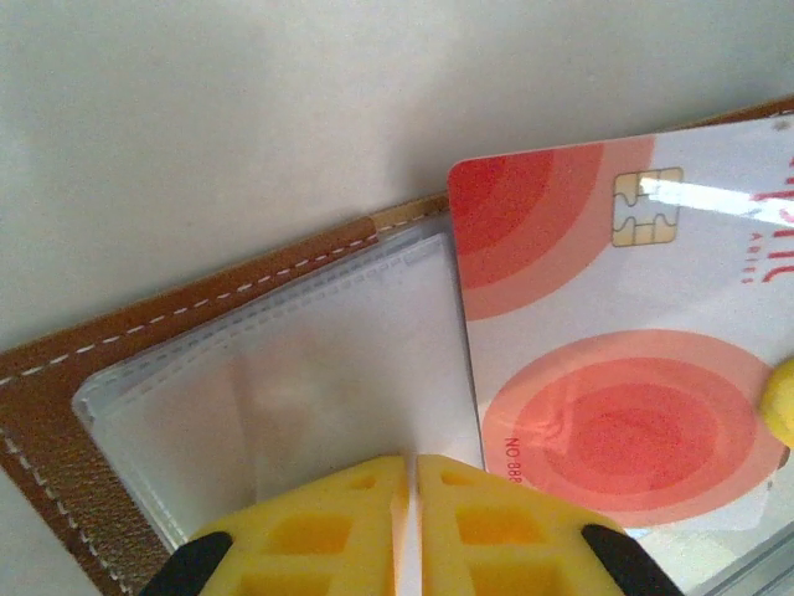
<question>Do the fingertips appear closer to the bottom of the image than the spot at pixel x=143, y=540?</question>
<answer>No</answer>
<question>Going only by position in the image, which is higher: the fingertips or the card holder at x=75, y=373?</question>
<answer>The card holder at x=75, y=373</answer>
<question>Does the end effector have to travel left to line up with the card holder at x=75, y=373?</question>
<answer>Yes</answer>
